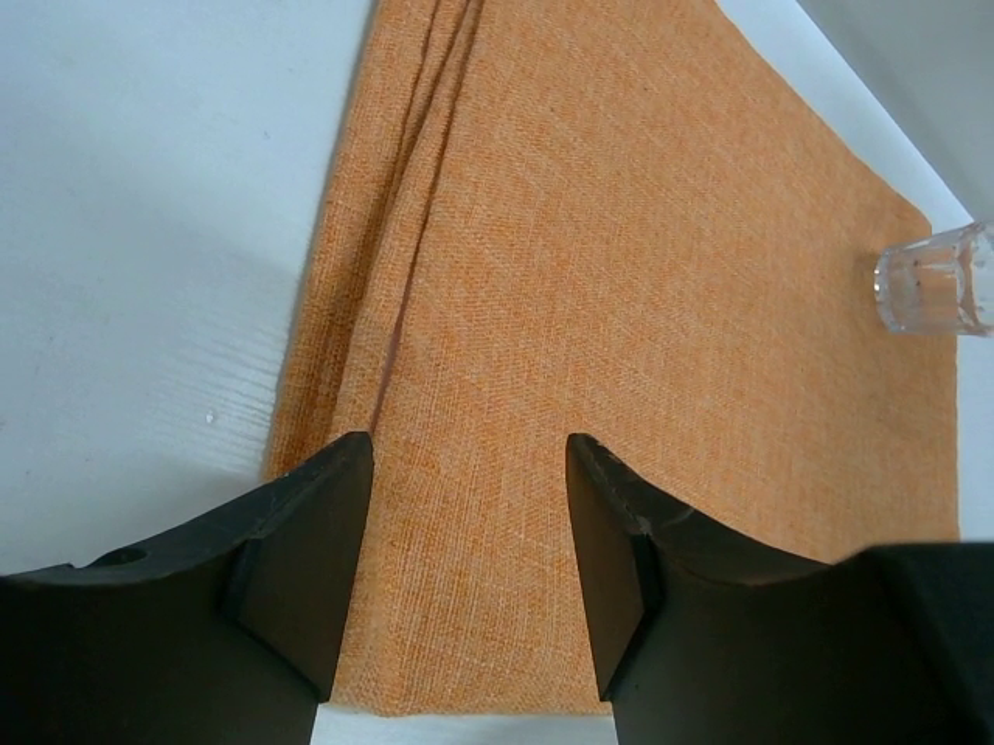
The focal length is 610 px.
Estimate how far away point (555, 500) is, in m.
0.235
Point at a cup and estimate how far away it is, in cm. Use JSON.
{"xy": [937, 280], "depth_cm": 39.6}
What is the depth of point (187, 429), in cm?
17.7
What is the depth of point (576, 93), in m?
0.284
